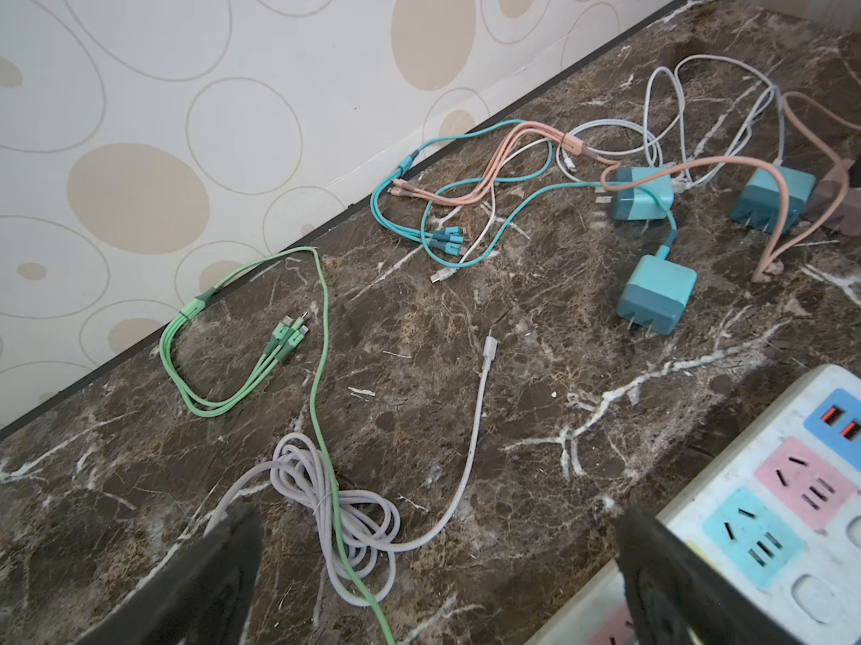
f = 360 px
Direction to move the gripper sideways, away from the teal plug at (x=757, y=207): left.
The long white power strip at (x=822, y=509) is, relative to the gripper in this image, on the right.
Camera depth of the long white power strip at (x=822, y=509) relative to the teal plug at (x=757, y=207): closer.
best vertical move in the frame to get away from the teal plug at (x=757, y=207): down
Toward the teal plug at (x=757, y=207), the long white power strip at (x=822, y=509) must move in the image in this vertical direction: up.
